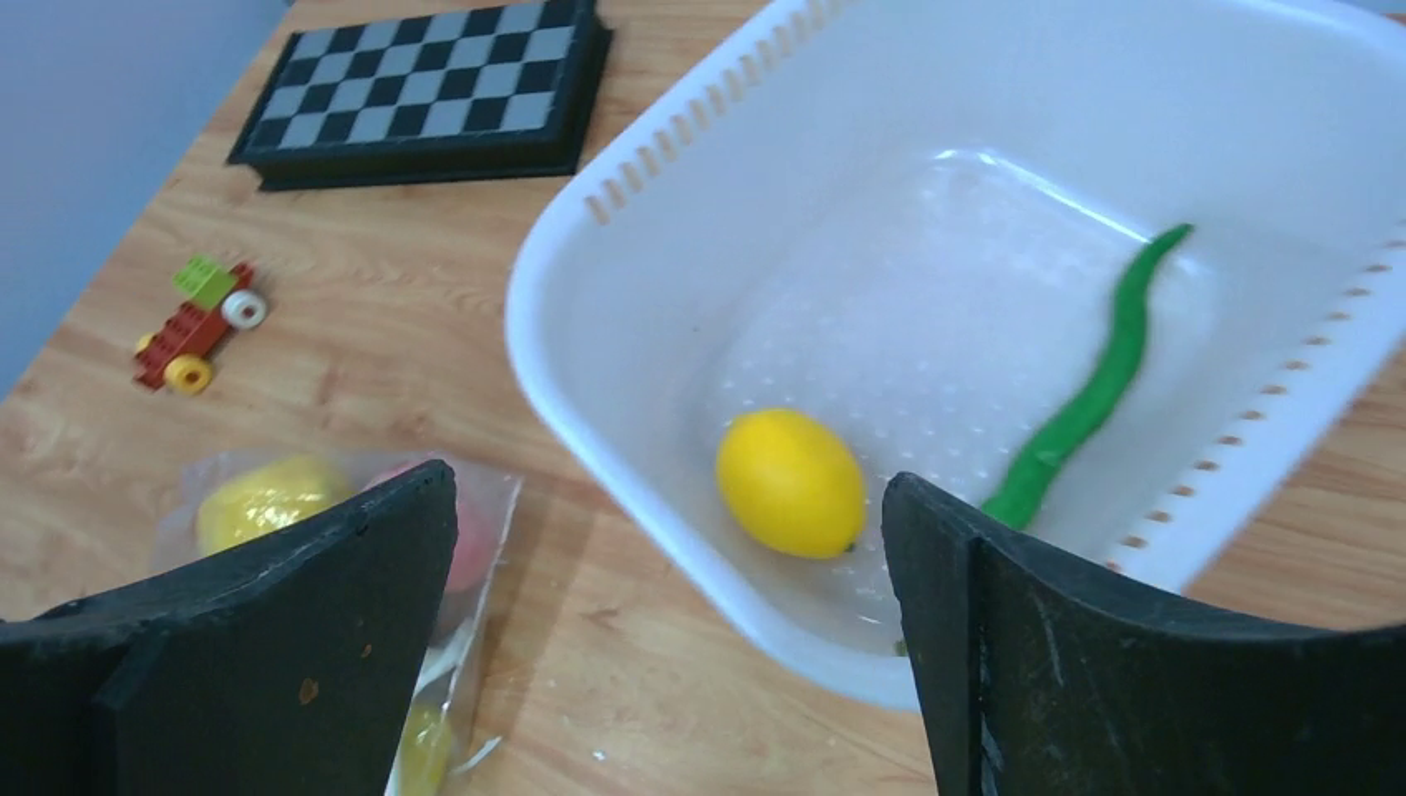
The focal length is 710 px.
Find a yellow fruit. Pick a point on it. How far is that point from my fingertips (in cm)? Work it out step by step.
Where the fingertips would meet: pixel (667, 480), depth: about 14.9 cm
Yellow fruit: pixel (788, 468), depth: about 34.5 cm
Ahead = object depth - fingertip depth = 34.5 - 14.9 = 19.6 cm
Right of the fingertips: about 5.1 cm
Down from the fingertips: about 1.8 cm
Straight-line distance = sqrt(ahead^2 + right^2 + down^2) = sqrt(19.6^2 + 5.1^2 + 1.8^2) = 20.3 cm
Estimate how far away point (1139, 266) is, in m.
0.393
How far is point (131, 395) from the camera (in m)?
0.570
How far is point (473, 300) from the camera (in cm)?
52.3
